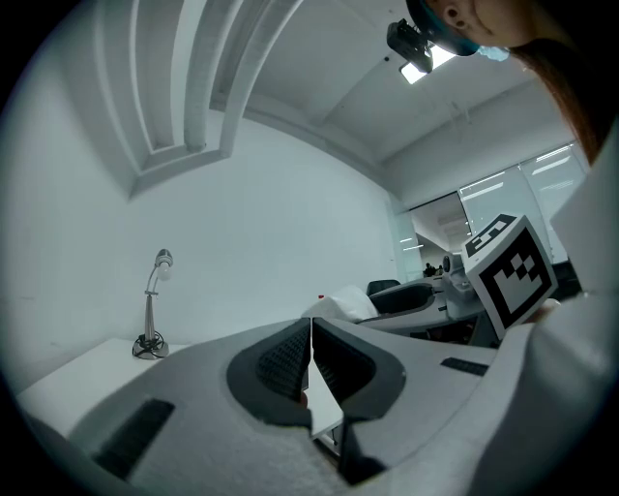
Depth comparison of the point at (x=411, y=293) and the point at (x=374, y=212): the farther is the point at (x=374, y=212).
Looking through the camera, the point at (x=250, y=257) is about 784 mm away.
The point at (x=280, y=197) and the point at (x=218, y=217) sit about 434 mm from each other.
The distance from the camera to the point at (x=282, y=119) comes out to 1397 mm.
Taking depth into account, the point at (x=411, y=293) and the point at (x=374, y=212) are 1706 mm apart.
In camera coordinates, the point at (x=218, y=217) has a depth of 728 mm.
